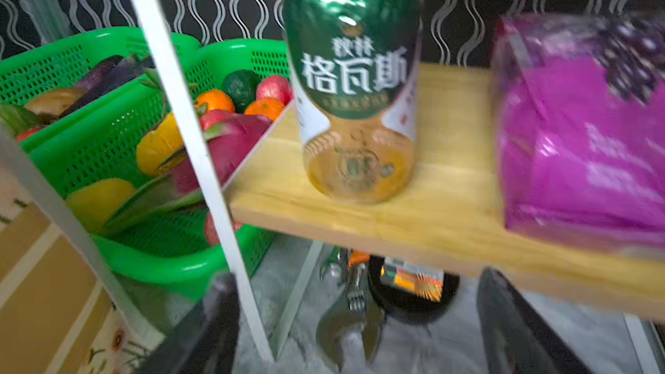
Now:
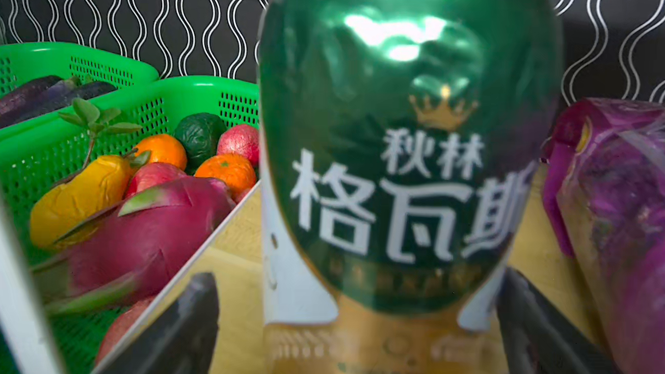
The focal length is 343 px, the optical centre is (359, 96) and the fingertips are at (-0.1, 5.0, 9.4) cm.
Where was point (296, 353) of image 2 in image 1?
[317, 151]
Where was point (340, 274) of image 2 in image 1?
[328, 105]
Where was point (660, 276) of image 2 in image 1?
[503, 105]
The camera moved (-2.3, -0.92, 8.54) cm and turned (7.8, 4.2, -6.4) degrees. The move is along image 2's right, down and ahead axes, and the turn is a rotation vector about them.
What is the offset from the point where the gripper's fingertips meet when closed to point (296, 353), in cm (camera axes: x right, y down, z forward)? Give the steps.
Match in image 1: (317, 151)
Lens distortion: small
Without the rotation = (317, 151) rotated by (-7.8, -4.2, 6.4) degrees = (281, 194)
Disparity in y = 194 − 353 = -159 px
Pixels from centre = 194 − 96 = 98 px
Depth = (focal length × move down − pixels from centre × move ahead) / disparity = (343 × (-0.92) − 98 × 8.54) / (-159) = (-315.56 − 836.92) / (-159) = -1152.48 / (-159) = 7.2 cm
Right of the camera ≈ -1.3 cm
Down from the camera ≈ 5.1 cm
From the fingertips = (right, down, depth) − fingertips = (-1.3, 5.1, 7.2) − (-0.1, 5.0, 9.4) = (-1.2, 0.1, -2.2) cm
Would the fingertips close on that exact spot? yes
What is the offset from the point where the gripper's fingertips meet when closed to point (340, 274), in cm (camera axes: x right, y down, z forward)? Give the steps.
Match in image 1: (328, 105)
Lens distortion: small, but non-square pixels can throw off triangulation
Depth ≈ 6.4 cm
Right of the camera ≈ -0.3 cm
Down from the camera ≈ 3.1 cm
From the fingertips = (right, down, depth) − fingertips = (-0.3, 3.1, 6.4) − (-0.1, 5.0, 9.4) = (-0.2, -1.9, -3.0) cm
Would the fingertips close on that exact spot? no
